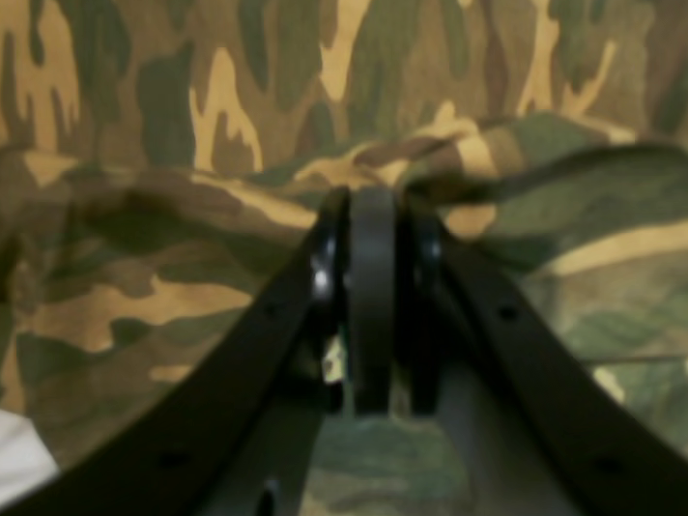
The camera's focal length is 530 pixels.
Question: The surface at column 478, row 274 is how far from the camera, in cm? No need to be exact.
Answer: It's roughly 9 centimetres from the lens.

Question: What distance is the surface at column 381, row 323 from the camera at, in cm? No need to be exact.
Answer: Looks like 9 centimetres.

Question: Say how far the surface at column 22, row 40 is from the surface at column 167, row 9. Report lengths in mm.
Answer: Just about 50 millimetres.

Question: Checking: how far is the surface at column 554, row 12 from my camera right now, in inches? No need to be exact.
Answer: It's about 6 inches away.

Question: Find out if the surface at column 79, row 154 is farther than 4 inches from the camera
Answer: Yes

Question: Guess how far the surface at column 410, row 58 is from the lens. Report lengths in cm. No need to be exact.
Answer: The camera is 16 centimetres from the surface at column 410, row 58.

